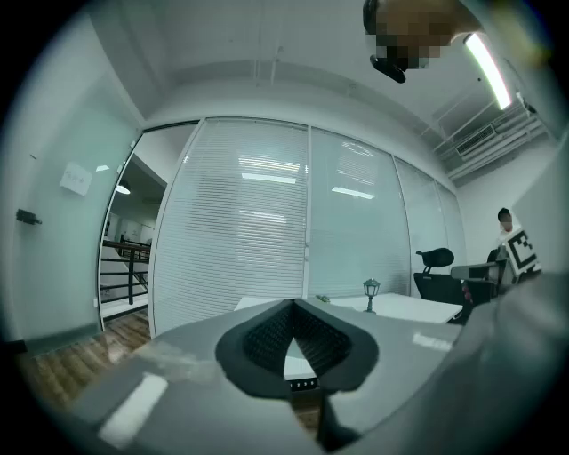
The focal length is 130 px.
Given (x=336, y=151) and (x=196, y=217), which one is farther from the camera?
(x=336, y=151)

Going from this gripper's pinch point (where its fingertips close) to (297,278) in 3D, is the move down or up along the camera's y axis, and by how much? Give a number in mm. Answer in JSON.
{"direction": "down", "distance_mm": 270}

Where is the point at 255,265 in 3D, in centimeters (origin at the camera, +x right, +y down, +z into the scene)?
(-19.6, 22.9, 82.0)

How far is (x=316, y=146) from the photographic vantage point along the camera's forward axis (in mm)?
1085

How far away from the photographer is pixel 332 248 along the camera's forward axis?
917mm

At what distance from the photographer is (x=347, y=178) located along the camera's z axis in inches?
41.67

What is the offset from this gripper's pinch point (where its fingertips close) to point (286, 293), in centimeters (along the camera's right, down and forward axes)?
(-0.8, 36.2, 70.1)

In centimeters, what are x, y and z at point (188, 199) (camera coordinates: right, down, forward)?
(-70.8, -21.5, 83.5)

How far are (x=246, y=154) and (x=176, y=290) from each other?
3.701ft

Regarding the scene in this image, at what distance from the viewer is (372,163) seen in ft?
3.799

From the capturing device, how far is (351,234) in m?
0.960

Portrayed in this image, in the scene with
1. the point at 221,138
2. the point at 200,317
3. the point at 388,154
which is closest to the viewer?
the point at 200,317

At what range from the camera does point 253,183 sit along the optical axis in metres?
0.934

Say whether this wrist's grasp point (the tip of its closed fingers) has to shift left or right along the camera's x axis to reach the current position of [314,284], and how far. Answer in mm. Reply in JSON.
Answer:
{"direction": "right", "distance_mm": 177}

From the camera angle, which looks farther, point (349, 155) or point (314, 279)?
point (349, 155)

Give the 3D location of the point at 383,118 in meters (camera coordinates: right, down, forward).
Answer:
(1.482, -1.696, 1.431)

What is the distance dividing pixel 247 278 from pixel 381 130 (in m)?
2.298

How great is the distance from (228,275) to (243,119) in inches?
54.16

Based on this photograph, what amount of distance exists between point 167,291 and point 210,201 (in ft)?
2.275

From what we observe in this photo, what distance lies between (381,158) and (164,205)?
2.088 m

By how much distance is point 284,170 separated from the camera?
0.992 m

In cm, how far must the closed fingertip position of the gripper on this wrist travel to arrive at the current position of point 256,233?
78.1

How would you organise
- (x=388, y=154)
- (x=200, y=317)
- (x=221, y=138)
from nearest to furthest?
(x=200, y=317) < (x=221, y=138) < (x=388, y=154)

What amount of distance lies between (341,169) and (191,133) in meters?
1.417

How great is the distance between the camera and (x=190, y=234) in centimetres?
79.1

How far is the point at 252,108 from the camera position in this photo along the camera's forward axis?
3.478 ft

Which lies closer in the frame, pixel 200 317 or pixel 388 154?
pixel 200 317
